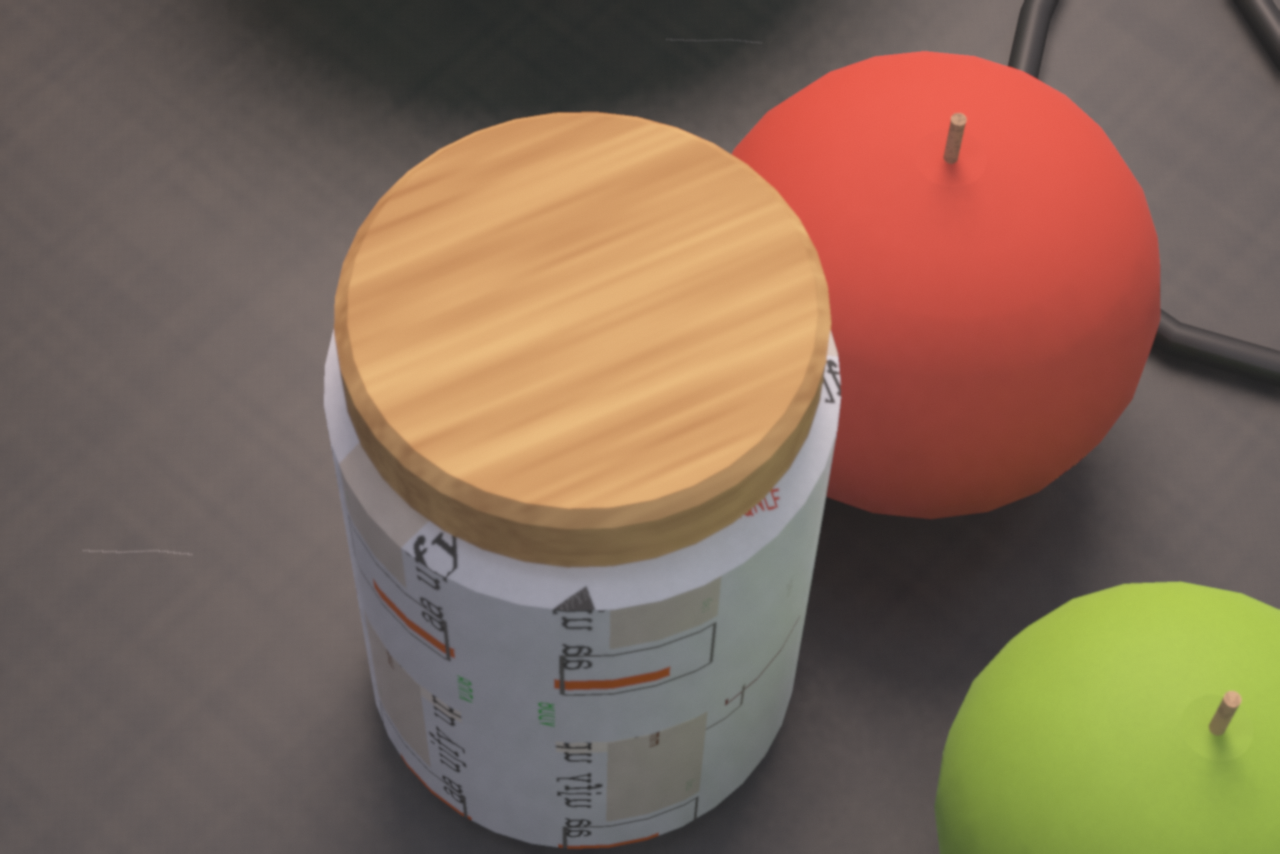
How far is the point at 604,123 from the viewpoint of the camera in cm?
35.9

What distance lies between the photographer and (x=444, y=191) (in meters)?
0.352

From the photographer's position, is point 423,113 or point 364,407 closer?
point 364,407

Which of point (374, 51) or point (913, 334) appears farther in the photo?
point (374, 51)

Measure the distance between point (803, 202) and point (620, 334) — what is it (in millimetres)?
78

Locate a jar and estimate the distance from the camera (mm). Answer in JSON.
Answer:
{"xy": [582, 470], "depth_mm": 330}

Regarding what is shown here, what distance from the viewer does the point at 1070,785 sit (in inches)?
14.41

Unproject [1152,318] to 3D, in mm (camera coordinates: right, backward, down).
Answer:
(87, -424, -18)

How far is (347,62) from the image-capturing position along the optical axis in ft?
1.671

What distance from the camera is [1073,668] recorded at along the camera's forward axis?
376 mm

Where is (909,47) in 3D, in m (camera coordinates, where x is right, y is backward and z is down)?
(0.055, -0.514, -0.078)

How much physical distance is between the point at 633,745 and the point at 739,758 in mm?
34

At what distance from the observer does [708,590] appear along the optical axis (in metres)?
0.346

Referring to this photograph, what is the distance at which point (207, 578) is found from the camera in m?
0.449

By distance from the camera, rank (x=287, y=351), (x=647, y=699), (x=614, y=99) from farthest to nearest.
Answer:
(x=614, y=99)
(x=287, y=351)
(x=647, y=699)

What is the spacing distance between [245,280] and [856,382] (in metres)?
0.136

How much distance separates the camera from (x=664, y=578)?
0.342 meters

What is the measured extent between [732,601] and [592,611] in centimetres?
2.3
